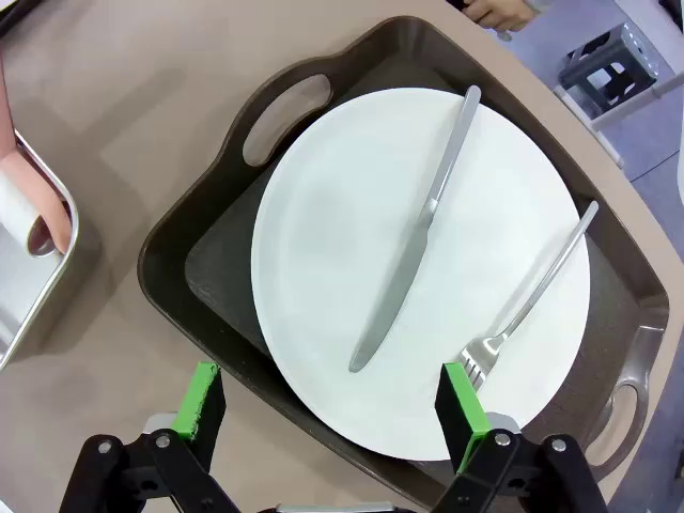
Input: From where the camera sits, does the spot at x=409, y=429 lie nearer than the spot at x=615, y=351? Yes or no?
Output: Yes
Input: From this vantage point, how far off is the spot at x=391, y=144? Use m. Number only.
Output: 0.247
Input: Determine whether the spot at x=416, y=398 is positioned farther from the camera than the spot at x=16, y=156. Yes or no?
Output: Yes
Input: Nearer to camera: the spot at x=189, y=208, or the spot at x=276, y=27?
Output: spot at x=189, y=208
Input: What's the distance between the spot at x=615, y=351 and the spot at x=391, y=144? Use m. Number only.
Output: 0.275
